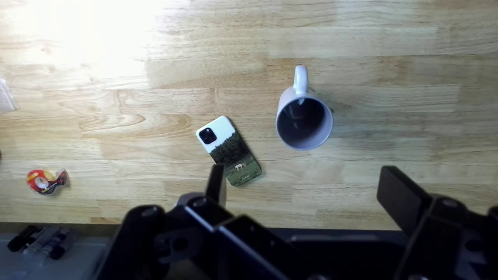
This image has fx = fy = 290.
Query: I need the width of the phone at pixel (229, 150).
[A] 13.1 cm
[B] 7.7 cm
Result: B
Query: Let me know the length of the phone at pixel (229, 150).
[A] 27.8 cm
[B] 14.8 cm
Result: B
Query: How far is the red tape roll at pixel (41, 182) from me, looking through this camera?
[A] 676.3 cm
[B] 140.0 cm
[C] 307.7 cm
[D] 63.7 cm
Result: D
